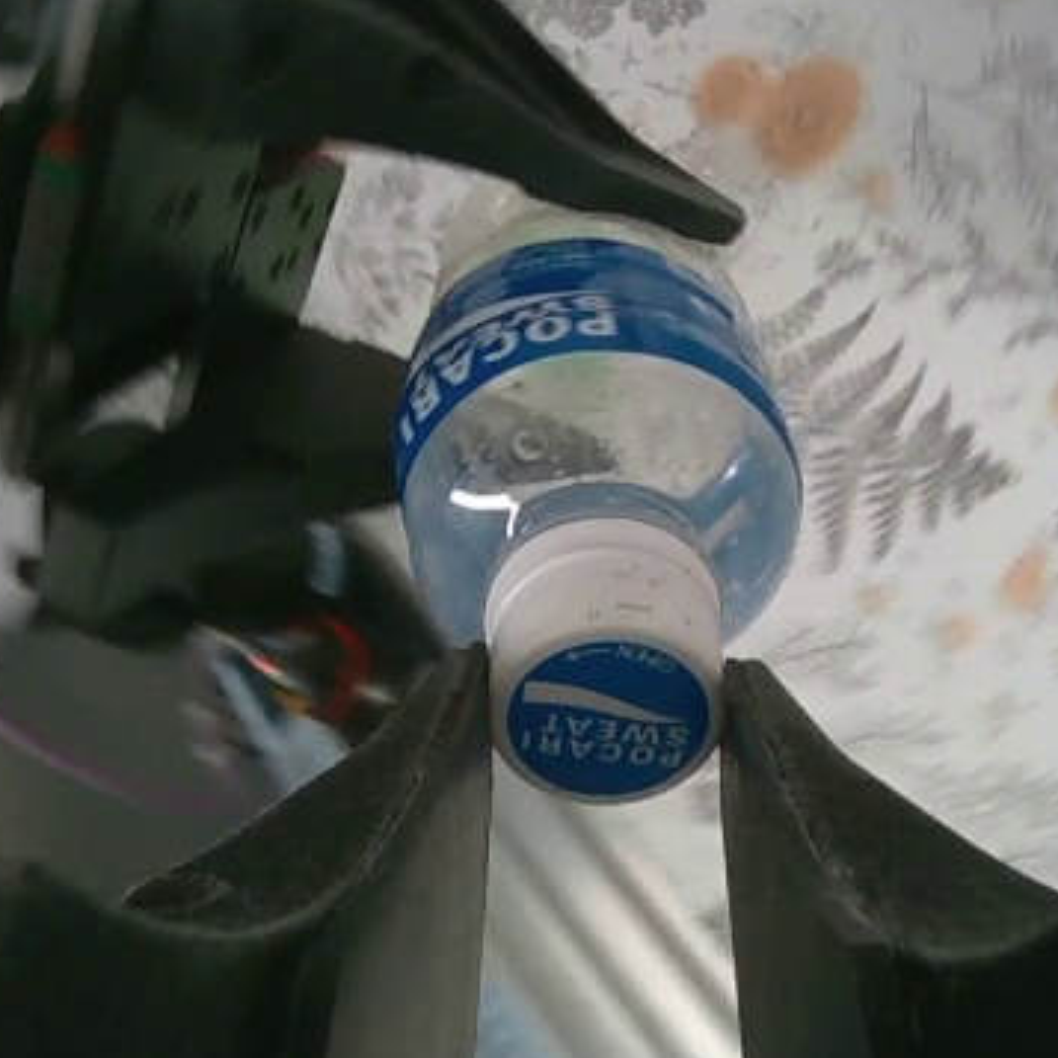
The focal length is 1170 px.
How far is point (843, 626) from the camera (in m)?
0.394
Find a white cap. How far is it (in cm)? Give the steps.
Position in the image: (603, 606)
Edge pixels: (490, 660), (721, 660)
Size in the image = 721 - 490 = 231 px
True size ~ 2.7 cm
Distance = focal length * true size / size in the image = 1170 * 2.7 / 231 = 13.7 cm
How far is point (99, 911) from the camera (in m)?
0.034
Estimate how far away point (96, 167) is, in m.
0.154
